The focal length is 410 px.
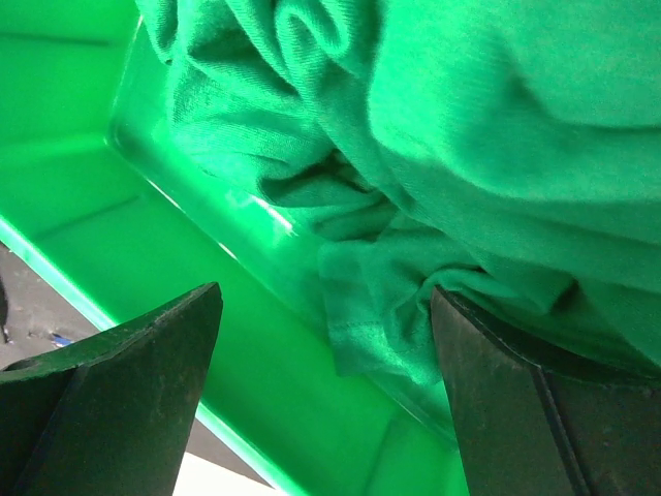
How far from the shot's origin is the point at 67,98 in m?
0.154

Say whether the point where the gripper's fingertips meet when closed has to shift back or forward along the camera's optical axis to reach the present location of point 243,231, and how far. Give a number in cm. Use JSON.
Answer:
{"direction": "forward", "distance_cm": 2.8}

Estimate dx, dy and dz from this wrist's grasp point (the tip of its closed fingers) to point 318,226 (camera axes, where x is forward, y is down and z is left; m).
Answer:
(-0.007, -0.025, 0.002)

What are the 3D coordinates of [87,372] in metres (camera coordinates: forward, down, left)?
(0.072, 0.023, 0.045)

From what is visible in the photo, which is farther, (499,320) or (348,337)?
(348,337)

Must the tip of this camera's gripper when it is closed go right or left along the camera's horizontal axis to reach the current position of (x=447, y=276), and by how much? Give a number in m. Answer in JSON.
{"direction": "right", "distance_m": 0.041}

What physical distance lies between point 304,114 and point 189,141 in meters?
0.036

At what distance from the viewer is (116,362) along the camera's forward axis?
0.266 ft

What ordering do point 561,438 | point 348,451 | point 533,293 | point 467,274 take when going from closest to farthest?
1. point 561,438
2. point 533,293
3. point 467,274
4. point 348,451

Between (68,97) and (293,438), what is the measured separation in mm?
153

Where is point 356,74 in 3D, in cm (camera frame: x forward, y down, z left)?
(8.7, -3.7, -0.4)

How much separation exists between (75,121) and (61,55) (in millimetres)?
30

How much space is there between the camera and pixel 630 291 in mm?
73

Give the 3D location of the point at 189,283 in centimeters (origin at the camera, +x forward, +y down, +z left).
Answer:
(16.3, 1.5, 6.0)

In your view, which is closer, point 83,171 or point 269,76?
point 269,76

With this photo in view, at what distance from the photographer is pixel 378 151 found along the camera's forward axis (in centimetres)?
9.8

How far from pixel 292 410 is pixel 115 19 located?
157mm

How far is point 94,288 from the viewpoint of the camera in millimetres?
142

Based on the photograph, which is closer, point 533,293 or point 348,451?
point 533,293

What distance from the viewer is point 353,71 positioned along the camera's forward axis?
8.6 centimetres

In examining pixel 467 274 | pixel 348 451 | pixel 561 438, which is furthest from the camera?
pixel 348 451

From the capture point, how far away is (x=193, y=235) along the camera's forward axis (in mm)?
180

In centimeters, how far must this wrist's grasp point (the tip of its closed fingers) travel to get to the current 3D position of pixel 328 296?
1.4

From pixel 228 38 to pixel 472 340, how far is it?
0.325 ft

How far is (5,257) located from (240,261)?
19.1 centimetres

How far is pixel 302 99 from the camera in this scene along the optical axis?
10.5 centimetres

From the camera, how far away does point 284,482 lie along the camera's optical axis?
5.31 inches
